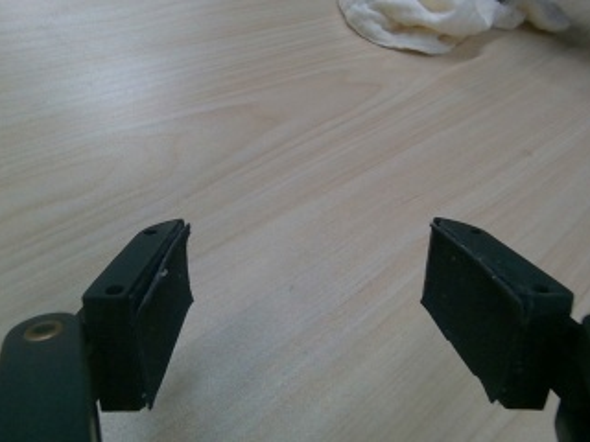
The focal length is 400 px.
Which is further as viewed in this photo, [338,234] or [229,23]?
[229,23]

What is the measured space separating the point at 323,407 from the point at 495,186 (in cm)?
15.2

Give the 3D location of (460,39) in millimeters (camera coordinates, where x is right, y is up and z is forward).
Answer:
(124, 137, 310)

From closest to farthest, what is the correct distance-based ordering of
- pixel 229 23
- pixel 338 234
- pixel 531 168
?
pixel 338 234 < pixel 531 168 < pixel 229 23

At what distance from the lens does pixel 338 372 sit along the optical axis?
0.14m

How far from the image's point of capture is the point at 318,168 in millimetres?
198

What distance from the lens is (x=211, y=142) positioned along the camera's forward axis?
19.3 centimetres

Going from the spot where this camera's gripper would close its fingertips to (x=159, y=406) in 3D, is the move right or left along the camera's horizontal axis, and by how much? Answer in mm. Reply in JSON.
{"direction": "left", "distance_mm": 44}

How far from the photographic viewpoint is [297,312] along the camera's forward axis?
0.15 metres

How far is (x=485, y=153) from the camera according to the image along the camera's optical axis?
0.767 ft

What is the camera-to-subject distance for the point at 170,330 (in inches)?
3.34

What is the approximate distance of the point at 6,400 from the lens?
0.05 metres

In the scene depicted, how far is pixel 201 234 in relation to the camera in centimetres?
16.1

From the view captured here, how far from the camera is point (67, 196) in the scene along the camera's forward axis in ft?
0.52

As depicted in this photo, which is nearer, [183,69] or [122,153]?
[122,153]

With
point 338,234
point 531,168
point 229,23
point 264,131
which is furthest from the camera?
point 229,23

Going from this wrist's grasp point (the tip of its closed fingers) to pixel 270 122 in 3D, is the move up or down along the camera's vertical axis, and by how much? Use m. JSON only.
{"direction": "up", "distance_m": 0.060}

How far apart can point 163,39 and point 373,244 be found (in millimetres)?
177

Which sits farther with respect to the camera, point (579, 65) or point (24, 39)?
point (579, 65)

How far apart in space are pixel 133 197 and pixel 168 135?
4.2cm

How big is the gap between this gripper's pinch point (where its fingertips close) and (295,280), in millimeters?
46

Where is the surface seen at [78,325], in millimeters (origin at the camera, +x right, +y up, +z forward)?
(-37, -18, 65)

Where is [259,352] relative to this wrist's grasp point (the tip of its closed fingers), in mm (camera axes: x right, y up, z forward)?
(-15, -38, 23)

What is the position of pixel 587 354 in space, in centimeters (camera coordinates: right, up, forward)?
(4.4, -2.0, 6.3)

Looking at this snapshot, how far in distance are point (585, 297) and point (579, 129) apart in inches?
5.49

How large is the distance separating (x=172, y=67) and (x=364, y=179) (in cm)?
12.5
